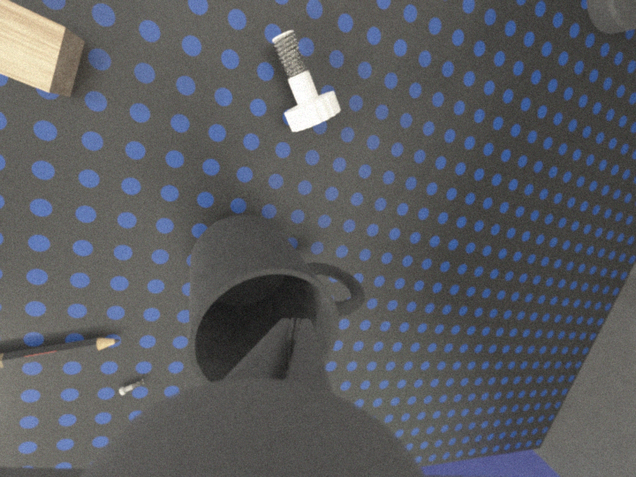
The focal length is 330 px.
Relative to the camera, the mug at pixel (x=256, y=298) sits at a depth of 29.0cm.
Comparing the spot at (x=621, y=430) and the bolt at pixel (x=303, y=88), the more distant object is the spot at (x=621, y=430).
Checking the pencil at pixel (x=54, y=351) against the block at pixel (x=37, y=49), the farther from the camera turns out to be the pencil.
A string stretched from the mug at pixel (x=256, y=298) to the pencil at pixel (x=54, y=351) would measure 14.9cm.
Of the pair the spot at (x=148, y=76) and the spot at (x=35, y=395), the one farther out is the spot at (x=35, y=395).
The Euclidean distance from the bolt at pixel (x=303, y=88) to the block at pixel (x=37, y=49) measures 14.5cm.
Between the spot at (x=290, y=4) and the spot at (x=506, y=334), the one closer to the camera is the spot at (x=290, y=4).
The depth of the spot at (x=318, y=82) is 25.5cm.
